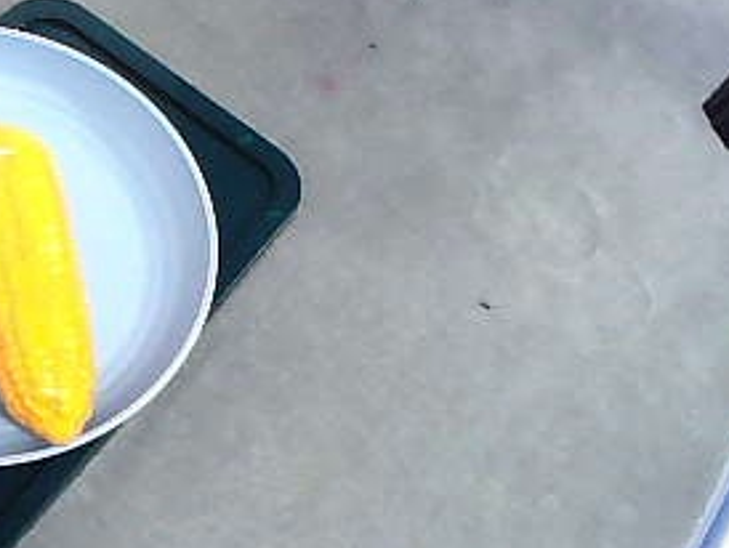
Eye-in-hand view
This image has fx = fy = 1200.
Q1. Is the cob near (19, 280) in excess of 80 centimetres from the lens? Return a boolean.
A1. False

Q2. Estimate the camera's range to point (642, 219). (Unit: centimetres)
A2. 62.3

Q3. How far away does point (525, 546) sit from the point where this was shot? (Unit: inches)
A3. 20.2

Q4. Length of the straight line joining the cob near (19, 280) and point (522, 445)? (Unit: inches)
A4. 9.0

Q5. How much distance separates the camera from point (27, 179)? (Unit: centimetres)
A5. 47.8

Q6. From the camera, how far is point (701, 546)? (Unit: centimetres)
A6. 54.8

